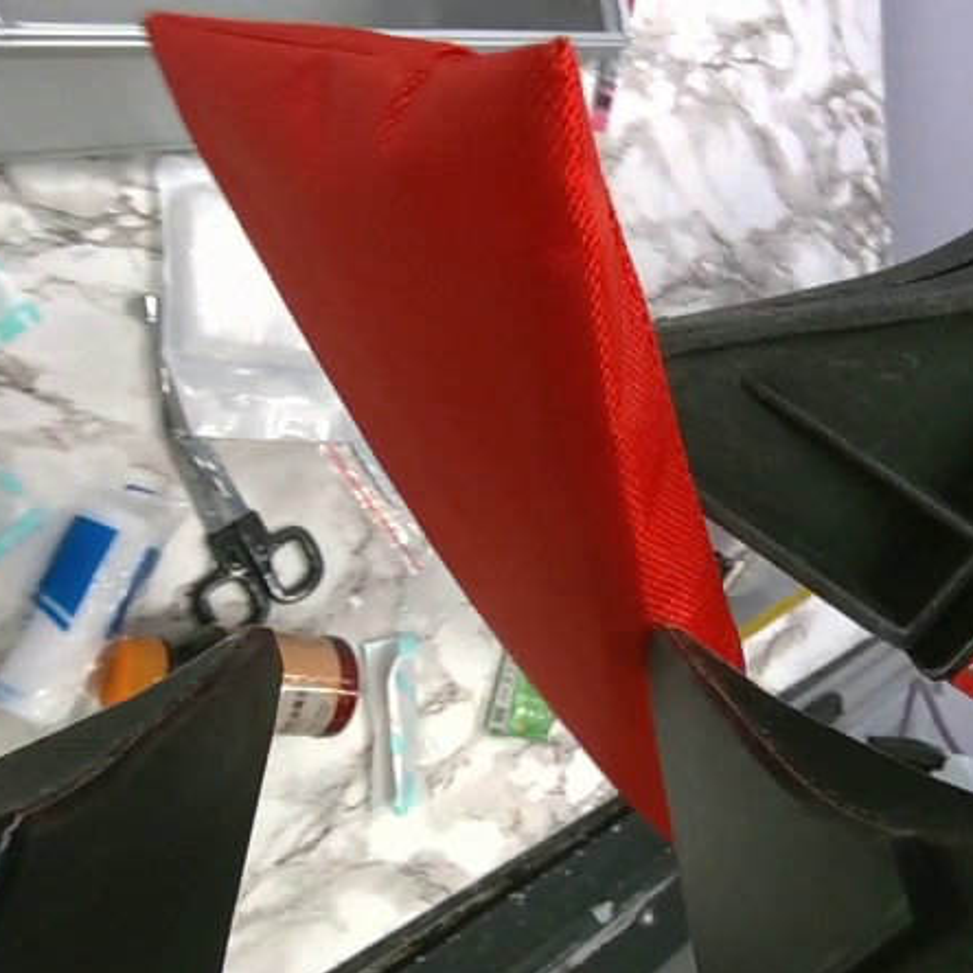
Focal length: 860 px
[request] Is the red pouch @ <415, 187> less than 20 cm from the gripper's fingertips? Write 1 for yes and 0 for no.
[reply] 1
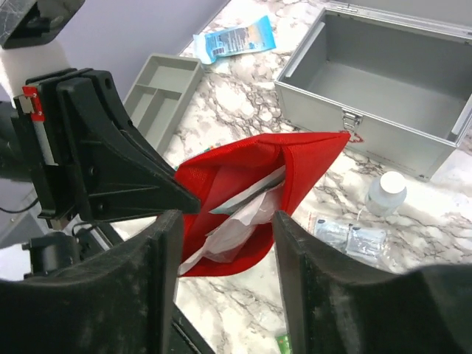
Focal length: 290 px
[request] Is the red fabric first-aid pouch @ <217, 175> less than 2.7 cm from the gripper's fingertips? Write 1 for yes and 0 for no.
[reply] 0
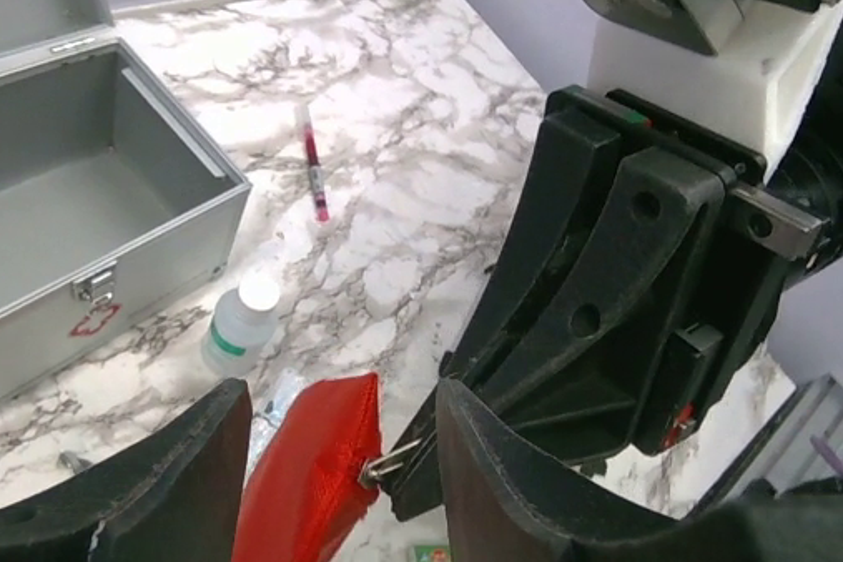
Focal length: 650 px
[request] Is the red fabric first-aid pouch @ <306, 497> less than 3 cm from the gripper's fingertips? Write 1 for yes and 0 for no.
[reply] 0
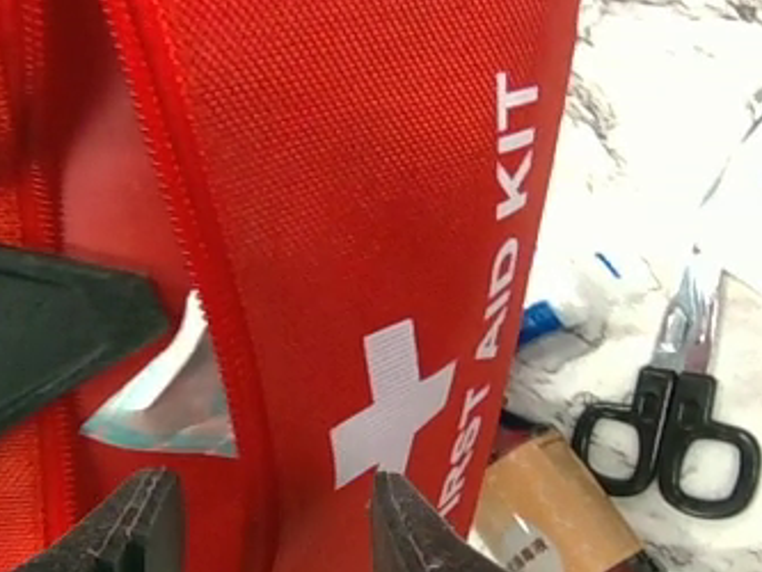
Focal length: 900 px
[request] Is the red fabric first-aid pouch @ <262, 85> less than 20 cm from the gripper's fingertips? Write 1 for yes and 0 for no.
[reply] 1
